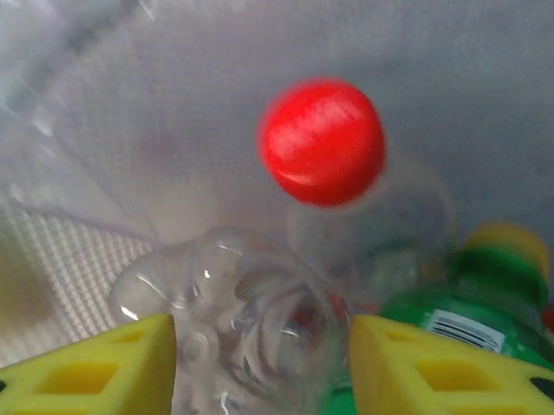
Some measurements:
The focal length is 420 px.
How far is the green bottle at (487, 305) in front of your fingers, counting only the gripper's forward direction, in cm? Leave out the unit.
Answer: 2.3
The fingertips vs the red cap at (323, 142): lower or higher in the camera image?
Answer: lower
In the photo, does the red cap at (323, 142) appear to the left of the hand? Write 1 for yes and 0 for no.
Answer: 0
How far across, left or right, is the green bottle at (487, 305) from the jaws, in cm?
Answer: 6.5 right
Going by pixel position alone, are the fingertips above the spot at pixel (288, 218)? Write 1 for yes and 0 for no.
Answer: 0
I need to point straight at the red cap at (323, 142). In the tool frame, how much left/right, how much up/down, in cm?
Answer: 1.3 right; 4.0 up
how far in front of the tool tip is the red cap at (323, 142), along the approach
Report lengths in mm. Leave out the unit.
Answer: 19
